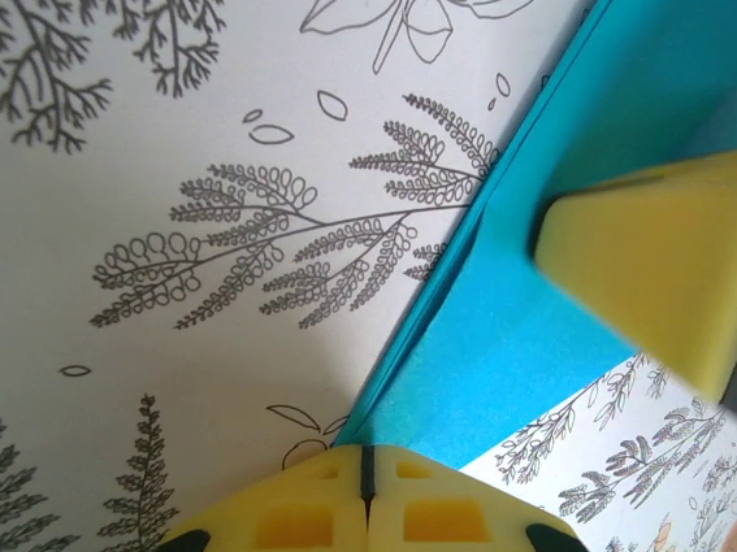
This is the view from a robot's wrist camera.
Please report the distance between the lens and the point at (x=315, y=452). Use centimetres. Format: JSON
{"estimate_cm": 8.8}

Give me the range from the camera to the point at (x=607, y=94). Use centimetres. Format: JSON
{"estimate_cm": 10.4}

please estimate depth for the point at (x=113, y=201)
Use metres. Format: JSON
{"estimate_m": 0.060}

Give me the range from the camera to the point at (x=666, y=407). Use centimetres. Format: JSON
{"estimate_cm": 16.9}

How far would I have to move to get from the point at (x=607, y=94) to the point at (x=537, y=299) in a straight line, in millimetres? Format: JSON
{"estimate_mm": 44}

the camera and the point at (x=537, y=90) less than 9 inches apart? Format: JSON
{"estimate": true}

